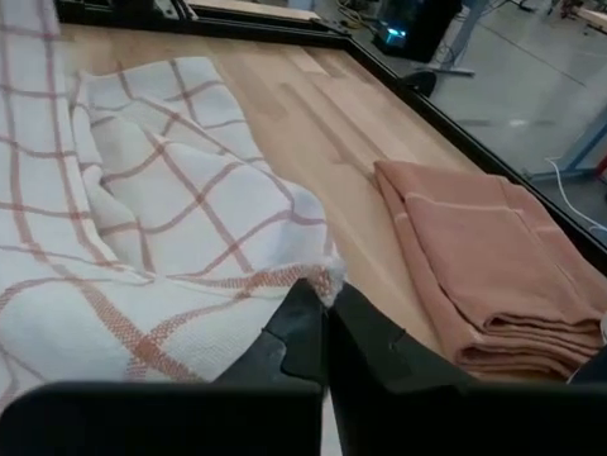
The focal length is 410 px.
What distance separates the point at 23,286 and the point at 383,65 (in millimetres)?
648

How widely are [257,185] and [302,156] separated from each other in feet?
0.454

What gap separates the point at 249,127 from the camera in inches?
17.76

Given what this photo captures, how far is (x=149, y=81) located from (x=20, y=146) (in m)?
0.178

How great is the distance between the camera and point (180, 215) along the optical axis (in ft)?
1.011

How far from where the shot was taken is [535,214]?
46.9 cm

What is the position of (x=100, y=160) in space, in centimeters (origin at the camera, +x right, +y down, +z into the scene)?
(-16.5, -5.5, 32.5)

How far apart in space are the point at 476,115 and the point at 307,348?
3.174 meters

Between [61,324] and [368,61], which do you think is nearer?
[61,324]

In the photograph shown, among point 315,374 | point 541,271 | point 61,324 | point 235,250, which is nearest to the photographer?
point 315,374

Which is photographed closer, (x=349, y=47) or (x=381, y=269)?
(x=381, y=269)

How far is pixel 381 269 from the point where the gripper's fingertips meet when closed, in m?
0.245

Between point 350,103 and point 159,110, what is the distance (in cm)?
27.9

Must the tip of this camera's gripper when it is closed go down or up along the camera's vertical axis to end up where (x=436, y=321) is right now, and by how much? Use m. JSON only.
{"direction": "down", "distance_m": 0.051}

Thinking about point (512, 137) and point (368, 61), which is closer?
point (368, 61)

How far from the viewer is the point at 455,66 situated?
139.89 inches

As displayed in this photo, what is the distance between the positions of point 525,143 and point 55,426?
3.155 meters

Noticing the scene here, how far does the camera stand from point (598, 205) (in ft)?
7.975

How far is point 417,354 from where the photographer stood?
6.6cm

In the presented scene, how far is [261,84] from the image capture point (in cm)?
54.1

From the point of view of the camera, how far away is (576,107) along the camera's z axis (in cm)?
372.1

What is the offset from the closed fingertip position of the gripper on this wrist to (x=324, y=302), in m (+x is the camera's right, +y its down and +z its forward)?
(-0.001, -0.002, -0.022)

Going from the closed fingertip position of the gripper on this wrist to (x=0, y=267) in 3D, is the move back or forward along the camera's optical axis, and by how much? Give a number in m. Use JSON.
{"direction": "forward", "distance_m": 0.083}

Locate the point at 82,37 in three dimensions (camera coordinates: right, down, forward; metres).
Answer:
(-0.275, -0.237, 0.494)

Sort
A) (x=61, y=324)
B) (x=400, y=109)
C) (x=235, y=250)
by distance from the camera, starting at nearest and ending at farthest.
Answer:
(x=61, y=324) < (x=235, y=250) < (x=400, y=109)

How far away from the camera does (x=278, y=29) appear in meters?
0.665

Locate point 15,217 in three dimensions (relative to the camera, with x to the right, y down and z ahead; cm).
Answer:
(-18.3, -0.7, 25.1)
